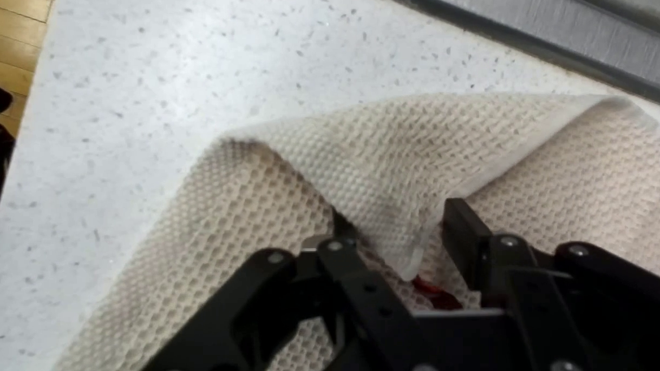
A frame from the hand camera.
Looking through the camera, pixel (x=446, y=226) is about 16 cm away.
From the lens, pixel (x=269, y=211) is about 16 cm away.
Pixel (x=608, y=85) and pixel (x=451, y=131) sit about 9 cm from each other.
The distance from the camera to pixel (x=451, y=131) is 16 cm.
